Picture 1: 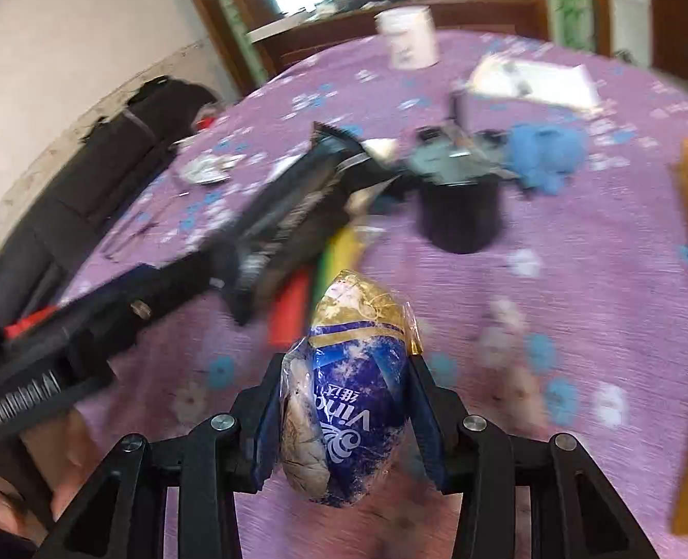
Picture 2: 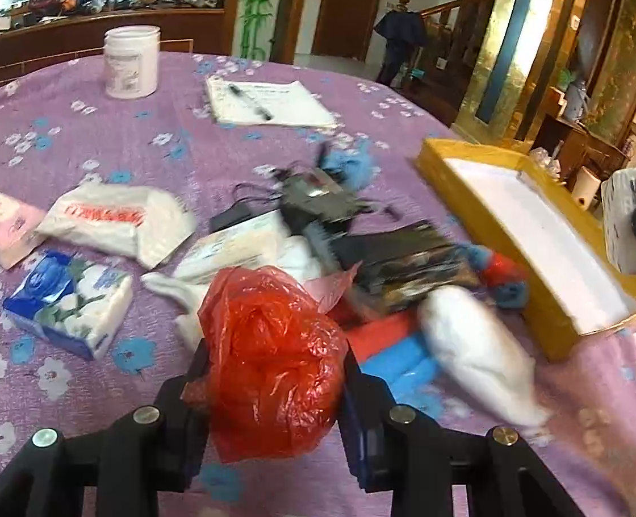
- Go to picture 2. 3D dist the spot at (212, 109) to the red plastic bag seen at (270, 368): 43 centimetres.
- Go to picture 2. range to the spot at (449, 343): 19 centimetres.
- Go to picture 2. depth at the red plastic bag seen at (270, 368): 9 centimetres.
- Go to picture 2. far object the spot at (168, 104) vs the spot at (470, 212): The spot at (168, 104).
